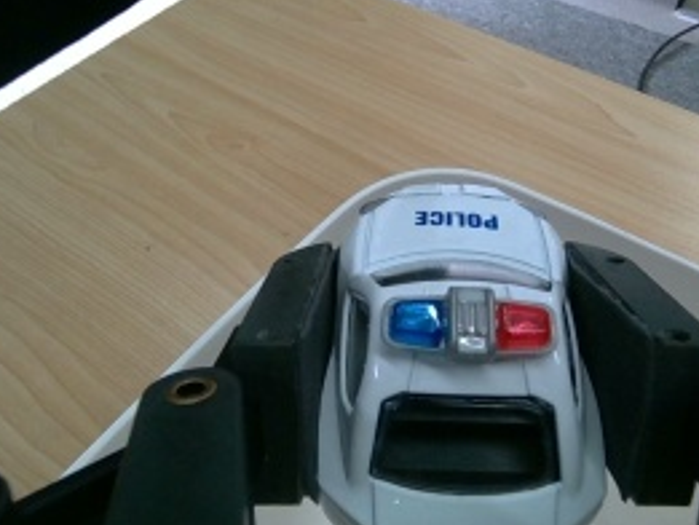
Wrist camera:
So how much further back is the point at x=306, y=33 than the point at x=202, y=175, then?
The difference in camera distance, the point at x=306, y=33 minus the point at x=202, y=175, is 8.3cm.
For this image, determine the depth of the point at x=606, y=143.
The point at x=606, y=143 is at a depth of 37.0cm.
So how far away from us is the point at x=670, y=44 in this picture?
The photo places the point at x=670, y=44 at a depth of 145.1cm.
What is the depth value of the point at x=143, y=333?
The point at x=143, y=333 sits 31.5cm from the camera.
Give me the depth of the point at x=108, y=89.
In this image, the depth of the point at x=108, y=89 is roughly 43.2cm.
